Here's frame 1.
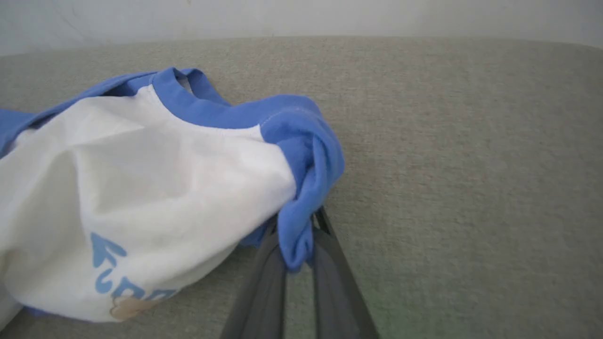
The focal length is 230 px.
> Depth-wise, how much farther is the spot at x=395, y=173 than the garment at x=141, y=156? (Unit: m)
0.027
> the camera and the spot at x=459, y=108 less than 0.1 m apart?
no
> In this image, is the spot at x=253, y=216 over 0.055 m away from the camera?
yes
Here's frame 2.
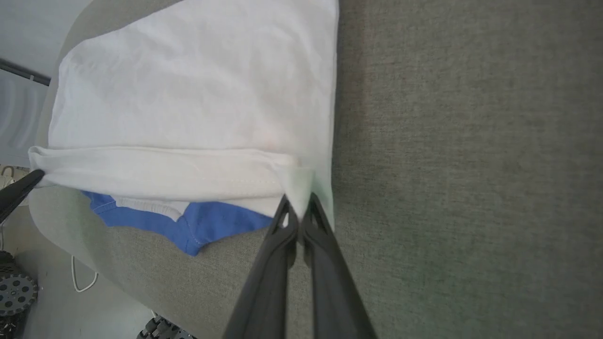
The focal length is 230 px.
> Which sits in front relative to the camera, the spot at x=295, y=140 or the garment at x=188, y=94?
spot at x=295, y=140
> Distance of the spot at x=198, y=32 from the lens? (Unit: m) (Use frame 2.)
0.182
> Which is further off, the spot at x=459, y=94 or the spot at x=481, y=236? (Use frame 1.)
spot at x=459, y=94
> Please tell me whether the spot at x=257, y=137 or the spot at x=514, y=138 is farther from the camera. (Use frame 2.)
spot at x=257, y=137
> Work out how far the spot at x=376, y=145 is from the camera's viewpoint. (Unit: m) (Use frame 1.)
0.160
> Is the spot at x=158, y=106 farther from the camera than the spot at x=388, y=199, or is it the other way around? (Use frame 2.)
spot at x=158, y=106
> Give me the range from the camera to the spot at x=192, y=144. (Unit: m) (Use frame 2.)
0.165
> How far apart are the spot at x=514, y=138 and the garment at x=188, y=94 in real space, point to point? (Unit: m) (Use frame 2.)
0.198
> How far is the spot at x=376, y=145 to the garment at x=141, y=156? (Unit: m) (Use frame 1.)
0.141
